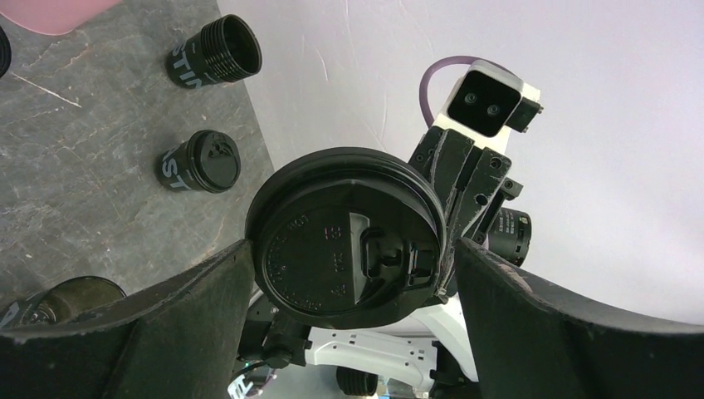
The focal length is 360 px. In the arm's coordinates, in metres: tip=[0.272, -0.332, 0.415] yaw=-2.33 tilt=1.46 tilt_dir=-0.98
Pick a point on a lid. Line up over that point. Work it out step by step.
Lid: pixel (216, 154)
Going straight down, the gripper lands at: (339, 247)
Gap right in the picture ~ 0.166 m (as if seen from straight overhead; perspective puts the point's pixel left of the landing spot)
Gap up in the picture ~ 0.226 m
Picture right, in the arm's axes = (cos(yaw), sin(yaw)) = (cos(-2.33), sin(-2.33)) = (-0.688, -0.725)
Picture up, in the arm's axes = (-sin(yaw), cos(yaw)) = (0.725, -0.688)
Move = gap right * picture right + gap up * picture up = 0.166 * (-0.688, -0.725) + 0.226 * (0.725, -0.688) = (0.050, -0.276) m
New position = tip + move = (0.272, -0.332) + (0.050, -0.276) = (0.322, -0.608) m
Distance to move = sqrt(0.050**2 + (-0.276)**2) = 0.280 m
Lined up before the move (within 0.02 m)? 0.280 >= 0.02, so no
